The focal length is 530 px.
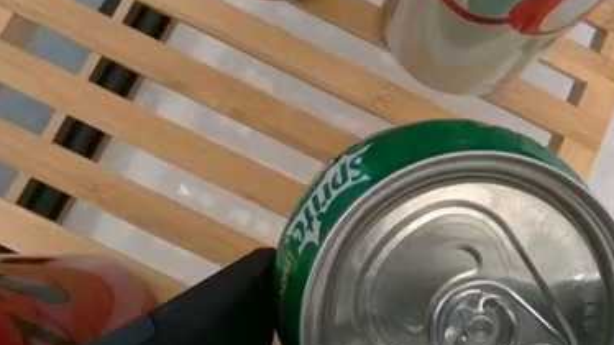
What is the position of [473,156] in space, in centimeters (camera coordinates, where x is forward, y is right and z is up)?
(8.3, 2.7, 0.3)

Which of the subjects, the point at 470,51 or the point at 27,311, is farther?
the point at 470,51

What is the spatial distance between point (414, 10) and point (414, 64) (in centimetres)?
3.3

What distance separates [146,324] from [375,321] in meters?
0.034

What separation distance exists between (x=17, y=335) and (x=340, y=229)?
0.227ft

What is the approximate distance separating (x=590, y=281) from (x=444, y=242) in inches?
0.98

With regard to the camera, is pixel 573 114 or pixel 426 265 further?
pixel 573 114

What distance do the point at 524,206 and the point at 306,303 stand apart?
0.127 feet

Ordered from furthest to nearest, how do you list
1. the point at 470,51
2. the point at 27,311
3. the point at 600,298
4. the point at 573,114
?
the point at 573,114
the point at 470,51
the point at 27,311
the point at 600,298

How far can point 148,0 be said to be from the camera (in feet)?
0.735

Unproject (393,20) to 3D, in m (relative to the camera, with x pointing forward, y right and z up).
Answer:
(0.196, 0.032, 0.056)

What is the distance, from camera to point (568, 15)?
0.133 m

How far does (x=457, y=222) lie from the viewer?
0.084m

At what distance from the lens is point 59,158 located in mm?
214

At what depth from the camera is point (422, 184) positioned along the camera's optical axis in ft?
0.275

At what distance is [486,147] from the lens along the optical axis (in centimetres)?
8.4

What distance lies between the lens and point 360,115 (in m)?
0.224

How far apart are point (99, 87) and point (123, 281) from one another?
0.080 m

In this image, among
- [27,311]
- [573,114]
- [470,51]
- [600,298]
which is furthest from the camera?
[573,114]

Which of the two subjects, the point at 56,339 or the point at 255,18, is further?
the point at 255,18

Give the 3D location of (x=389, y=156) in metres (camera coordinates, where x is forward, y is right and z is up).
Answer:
(0.088, 0.014, 0.003)

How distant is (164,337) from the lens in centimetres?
6.9

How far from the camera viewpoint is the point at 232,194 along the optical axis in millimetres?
218
